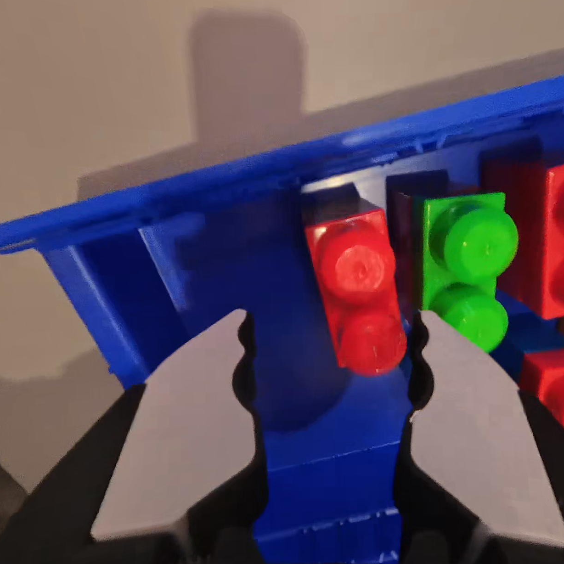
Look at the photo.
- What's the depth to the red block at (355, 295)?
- 13.1 centimeters
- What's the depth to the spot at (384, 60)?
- 18.1 centimeters
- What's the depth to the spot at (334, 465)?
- 24.4 centimeters
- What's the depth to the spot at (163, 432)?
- 7.8 centimeters
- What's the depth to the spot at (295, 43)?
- 18.2 centimeters
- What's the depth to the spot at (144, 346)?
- 18.4 centimeters
